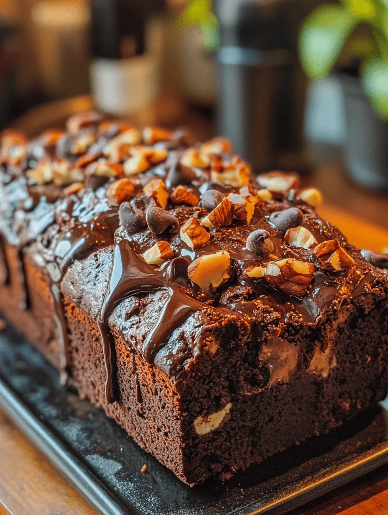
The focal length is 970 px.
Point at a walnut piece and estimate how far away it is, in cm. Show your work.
Position in the image: (290, 275)
Opposite edges: (265, 272), (312, 279)
Size in pixels = √((312 - 265)² + (279 - 272)²) = 48 px
Real size ≈ 1.5 cm
Depth = focal length · real size / size in pixels = 970 · 1.5 / 48 = 30.3 cm
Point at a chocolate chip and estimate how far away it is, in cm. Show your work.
Position in the image: (286, 219)
Opposite edges: (270, 223), (302, 215)
Size in pixels = √((302 - 270)² + (223 - 215)²) = 33 px
Real size ≈ 1.2 cm
Depth = focal length · real size / size in pixels = 970 · 1.2 / 33 = 35.3 cm
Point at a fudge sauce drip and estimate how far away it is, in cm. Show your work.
Position in the image: (67, 256)
Opposite edges: (61, 379), (96, 214)
Size in pixels = √((96 - 61)² + (379 - 214)²) = 169 px
Real size ≈ 6.2 cm
Depth = focal length · real size / size in pixels = 970 · 6.2 / 169 = 35.6 cm
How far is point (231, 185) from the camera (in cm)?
36.8
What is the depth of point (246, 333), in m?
0.307
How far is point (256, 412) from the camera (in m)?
0.323
